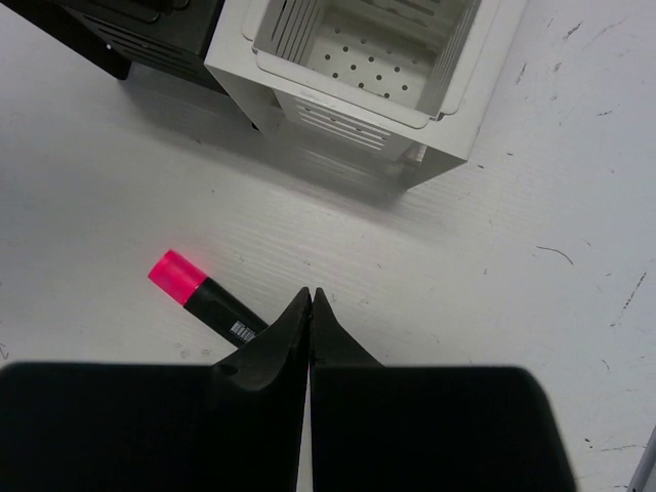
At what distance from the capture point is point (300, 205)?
0.281 m

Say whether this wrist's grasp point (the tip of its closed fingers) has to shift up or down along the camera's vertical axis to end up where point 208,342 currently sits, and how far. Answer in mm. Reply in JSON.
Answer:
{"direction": "down", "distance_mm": 49}

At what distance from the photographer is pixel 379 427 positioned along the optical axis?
0.031 m

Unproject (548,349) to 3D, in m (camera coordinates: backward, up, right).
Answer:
(-0.287, -0.070, 0.159)

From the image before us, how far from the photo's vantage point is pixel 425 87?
244 millimetres

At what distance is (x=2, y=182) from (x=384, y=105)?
0.286 m

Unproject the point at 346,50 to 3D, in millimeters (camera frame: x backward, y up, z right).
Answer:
(-251, 127, 12)

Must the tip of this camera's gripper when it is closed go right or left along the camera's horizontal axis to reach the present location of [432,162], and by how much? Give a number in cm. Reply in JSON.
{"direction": "right", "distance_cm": 5.4}

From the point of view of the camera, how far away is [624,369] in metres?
0.288

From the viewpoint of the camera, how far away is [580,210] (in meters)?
0.279

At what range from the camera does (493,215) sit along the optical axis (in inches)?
11.04

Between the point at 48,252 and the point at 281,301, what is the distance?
171mm

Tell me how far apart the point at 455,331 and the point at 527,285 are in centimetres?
6.0

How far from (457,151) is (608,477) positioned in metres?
0.297

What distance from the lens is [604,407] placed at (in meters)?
0.290

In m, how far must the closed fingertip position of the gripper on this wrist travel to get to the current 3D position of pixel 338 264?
0.136

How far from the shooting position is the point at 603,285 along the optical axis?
28.3cm

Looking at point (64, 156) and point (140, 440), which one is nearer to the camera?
point (140, 440)

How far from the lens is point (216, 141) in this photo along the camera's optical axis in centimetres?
27.8

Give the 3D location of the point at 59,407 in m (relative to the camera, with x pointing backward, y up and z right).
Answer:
(-0.031, -0.012, -0.021)

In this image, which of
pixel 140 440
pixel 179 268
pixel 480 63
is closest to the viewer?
pixel 140 440

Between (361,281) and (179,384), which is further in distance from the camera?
(361,281)

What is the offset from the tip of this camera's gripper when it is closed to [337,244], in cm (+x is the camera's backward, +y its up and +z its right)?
(-13.4, 2.2, 1.3)

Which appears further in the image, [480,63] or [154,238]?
[154,238]

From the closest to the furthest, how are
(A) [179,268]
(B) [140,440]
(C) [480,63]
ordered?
1. (B) [140,440]
2. (C) [480,63]
3. (A) [179,268]

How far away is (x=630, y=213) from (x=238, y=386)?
32.8 cm

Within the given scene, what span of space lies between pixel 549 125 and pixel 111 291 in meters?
0.331
